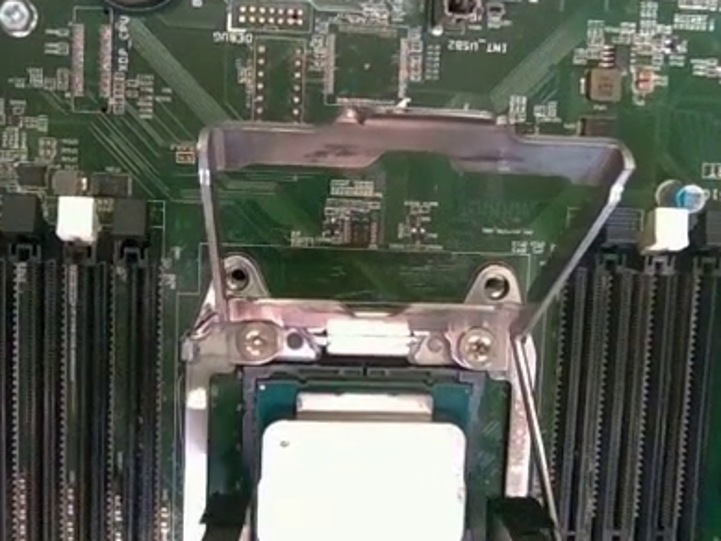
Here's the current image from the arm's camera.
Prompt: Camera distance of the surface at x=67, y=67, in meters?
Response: 0.149

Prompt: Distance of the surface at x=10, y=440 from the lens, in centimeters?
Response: 15.5

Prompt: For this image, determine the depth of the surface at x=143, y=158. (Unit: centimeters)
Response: 15.3

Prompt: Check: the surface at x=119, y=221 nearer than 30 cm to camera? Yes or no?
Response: Yes.

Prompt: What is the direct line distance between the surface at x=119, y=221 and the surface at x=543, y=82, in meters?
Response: 0.094

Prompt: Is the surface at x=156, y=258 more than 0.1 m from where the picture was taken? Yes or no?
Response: Yes.

